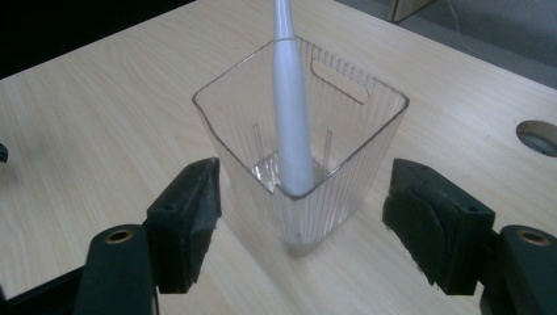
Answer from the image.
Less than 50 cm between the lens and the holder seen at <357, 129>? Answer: yes
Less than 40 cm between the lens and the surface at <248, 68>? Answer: yes
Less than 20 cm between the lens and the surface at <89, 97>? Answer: no
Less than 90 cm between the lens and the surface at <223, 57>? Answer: yes
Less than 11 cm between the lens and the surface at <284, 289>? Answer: no
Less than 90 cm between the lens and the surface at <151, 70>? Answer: yes
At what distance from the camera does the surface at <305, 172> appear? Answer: 20.7 cm
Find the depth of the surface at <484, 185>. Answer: 25.9 cm
